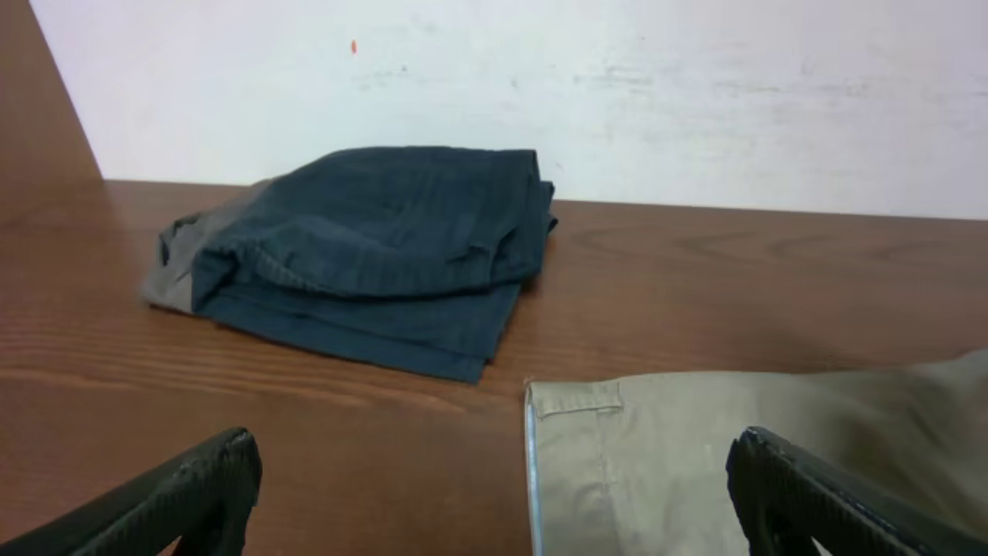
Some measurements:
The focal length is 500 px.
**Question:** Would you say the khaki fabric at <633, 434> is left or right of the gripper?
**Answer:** Right, judging by the image.

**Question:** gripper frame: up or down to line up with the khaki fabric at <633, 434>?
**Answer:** Move down.

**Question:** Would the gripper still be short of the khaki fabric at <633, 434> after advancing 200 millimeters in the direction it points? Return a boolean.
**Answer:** false

